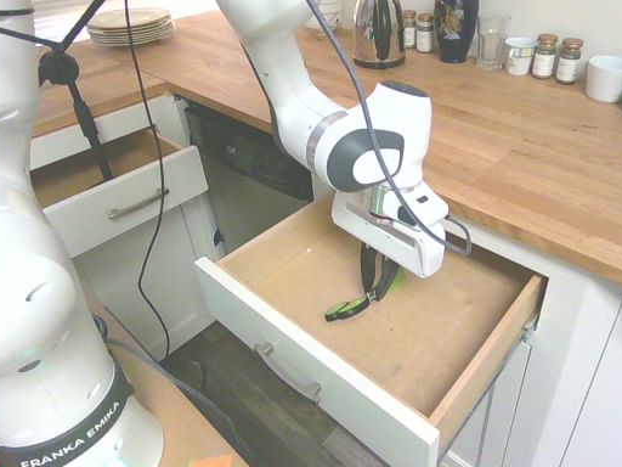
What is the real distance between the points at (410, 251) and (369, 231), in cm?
7.7
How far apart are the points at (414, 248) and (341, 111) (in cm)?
21.8
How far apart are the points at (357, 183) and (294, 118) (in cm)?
12.6
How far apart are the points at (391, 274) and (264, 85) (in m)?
0.35
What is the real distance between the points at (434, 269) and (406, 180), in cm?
13.3
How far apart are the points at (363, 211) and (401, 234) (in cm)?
7.5
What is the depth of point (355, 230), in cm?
73.0
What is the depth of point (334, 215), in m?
0.76
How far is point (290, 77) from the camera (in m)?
0.58
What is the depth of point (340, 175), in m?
0.55
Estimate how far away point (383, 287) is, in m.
0.73
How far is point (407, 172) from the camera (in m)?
0.63
